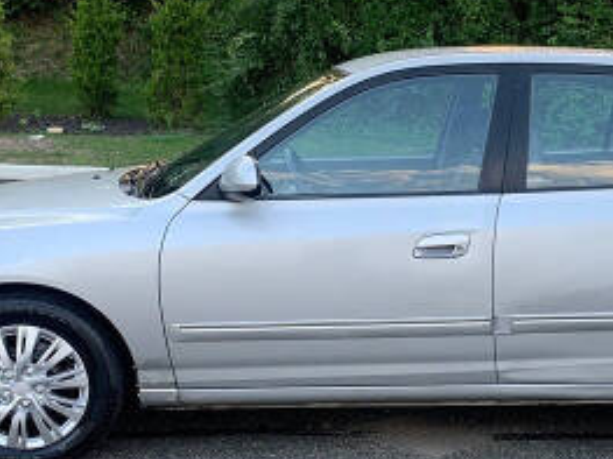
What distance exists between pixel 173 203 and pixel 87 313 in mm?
531

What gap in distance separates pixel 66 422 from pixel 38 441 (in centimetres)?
13

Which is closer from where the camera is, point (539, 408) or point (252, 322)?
point (252, 322)

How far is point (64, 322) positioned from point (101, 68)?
14613 mm

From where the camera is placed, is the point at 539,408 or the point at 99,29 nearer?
the point at 539,408

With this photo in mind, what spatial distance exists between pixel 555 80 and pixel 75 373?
2182mm

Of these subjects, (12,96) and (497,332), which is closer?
(497,332)

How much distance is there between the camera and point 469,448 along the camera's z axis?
546cm

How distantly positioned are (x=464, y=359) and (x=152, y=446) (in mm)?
1361

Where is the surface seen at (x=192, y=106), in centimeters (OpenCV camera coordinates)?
(-152, -165, 1829)

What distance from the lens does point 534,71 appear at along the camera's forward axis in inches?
208

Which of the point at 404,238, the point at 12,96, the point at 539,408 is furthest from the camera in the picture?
the point at 12,96

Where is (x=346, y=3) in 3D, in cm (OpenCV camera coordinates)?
(47, -262, 1575)

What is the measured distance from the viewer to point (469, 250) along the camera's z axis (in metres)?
5.04

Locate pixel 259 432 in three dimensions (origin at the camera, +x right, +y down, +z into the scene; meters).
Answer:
(-0.20, 0.86, 5.71)

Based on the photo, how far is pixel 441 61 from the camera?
531cm

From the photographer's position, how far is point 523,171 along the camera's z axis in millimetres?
5137

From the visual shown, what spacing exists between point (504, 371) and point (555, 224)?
1.99ft

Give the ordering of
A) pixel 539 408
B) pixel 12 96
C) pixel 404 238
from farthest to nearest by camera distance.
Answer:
pixel 12 96
pixel 539 408
pixel 404 238

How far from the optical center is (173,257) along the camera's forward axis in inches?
201

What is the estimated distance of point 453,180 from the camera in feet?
16.9

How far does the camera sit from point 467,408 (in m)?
6.04

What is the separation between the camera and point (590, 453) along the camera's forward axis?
5.38 m
